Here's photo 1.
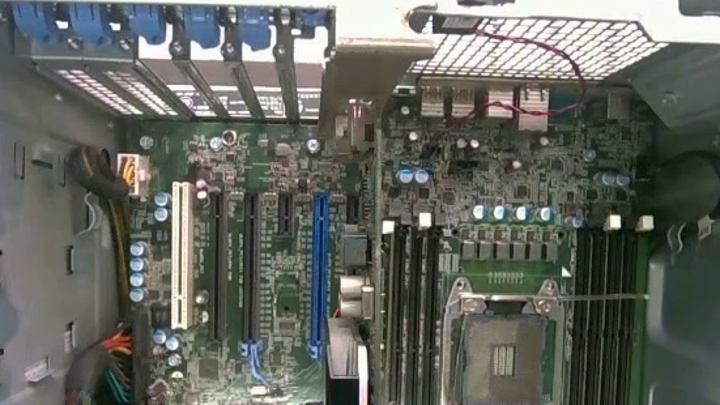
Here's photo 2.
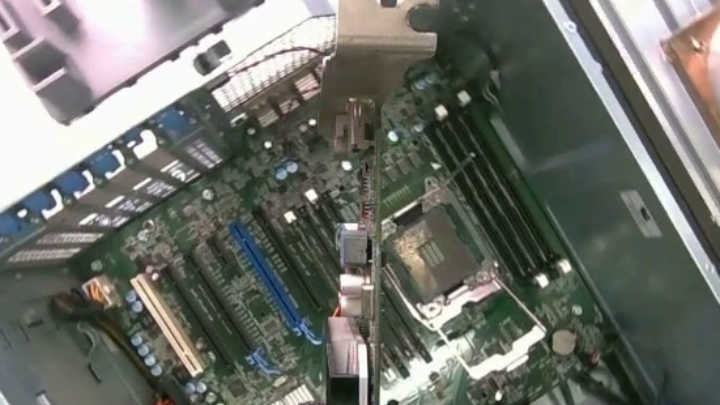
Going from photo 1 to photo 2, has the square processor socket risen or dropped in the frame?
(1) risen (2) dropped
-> (1)
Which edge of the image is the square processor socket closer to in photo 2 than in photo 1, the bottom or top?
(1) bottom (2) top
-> (2)
